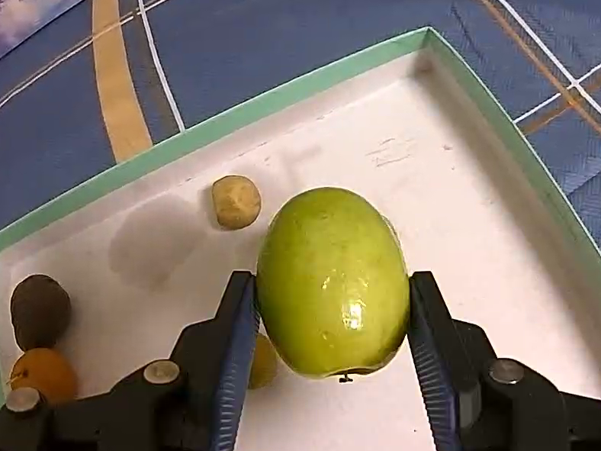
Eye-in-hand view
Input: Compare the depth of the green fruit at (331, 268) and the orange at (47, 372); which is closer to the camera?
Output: The green fruit
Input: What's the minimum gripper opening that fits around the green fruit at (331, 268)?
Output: 35 millimeters
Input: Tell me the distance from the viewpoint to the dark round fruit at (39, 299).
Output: 193 millimeters
